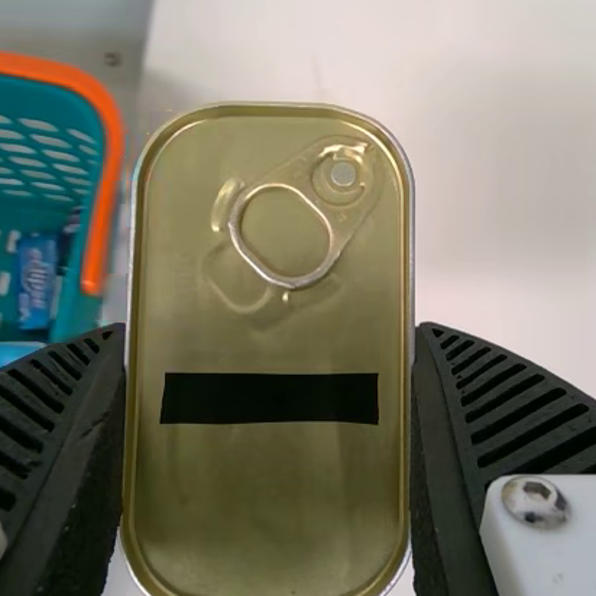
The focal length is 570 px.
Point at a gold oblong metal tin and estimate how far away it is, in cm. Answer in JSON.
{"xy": [261, 520], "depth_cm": 11.1}
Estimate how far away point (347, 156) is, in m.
0.119
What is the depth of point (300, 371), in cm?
11.4
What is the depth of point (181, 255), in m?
0.117
